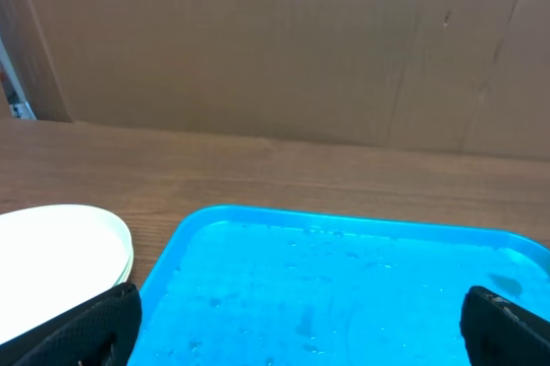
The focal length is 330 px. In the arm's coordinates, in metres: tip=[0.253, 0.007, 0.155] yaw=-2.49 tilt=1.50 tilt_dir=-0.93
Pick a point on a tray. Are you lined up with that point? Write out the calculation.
Tray: at (281, 288)
Where the gripper would land, going straight down: below the image
Gap right in the image: about -0.004 m
Gap up in the image: about 0.150 m
Image right, in the arm's axes = (cos(yaw), sin(yaw)) = (cos(-2.49), sin(-2.49)) = (-0.795, -0.606)
Image up, in the arm's axes = (-sin(yaw), cos(yaw)) = (0.606, -0.795)
Move = gap right * image right + gap up * image up = -0.004 * (-0.795, -0.606) + 0.150 * (0.606, -0.795) = (0.094, -0.117) m
New position = tip + move = (0.253, 0.007) + (0.094, -0.117) = (0.347, -0.110) m
Length of the move = sqrt(0.094^2 + (-0.117)^2) = 0.150 m
Lined up (within 0.02 m)? 0.150 >= 0.02, so no
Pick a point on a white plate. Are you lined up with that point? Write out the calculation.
White plate: at (54, 249)
Where the gripper would land, going straight down: below the image
Gap right in the image: about -0.227 m
Gap up in the image: about 0.178 m
Image right, in the arm's axes = (cos(yaw), sin(yaw)) = (cos(-2.49), sin(-2.49)) = (-0.795, -0.606)
Image up, in the arm's axes = (-sin(yaw), cos(yaw)) = (0.606, -0.795)
Move = gap right * image right + gap up * image up = -0.227 * (-0.795, -0.606) + 0.178 * (0.606, -0.795) = (0.288, -0.004) m
New position = tip + move = (0.253, 0.007) + (0.288, -0.004) = (0.541, 0.003) m
Length of the move = sqrt(0.288^2 + (-0.004)^2) = 0.288 m
Lined up (within 0.02 m)? 0.288 >= 0.02, so no
